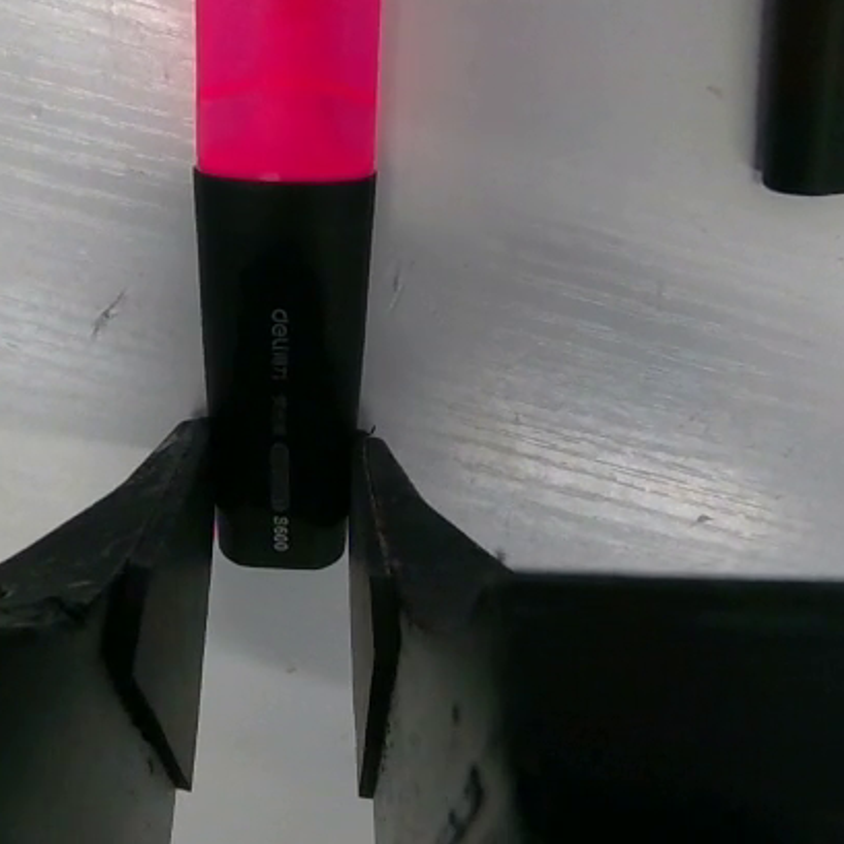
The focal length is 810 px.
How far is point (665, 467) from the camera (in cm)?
15.3
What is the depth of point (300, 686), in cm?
17.5
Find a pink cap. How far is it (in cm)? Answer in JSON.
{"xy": [285, 1], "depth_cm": 10.7}
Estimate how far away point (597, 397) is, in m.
0.147
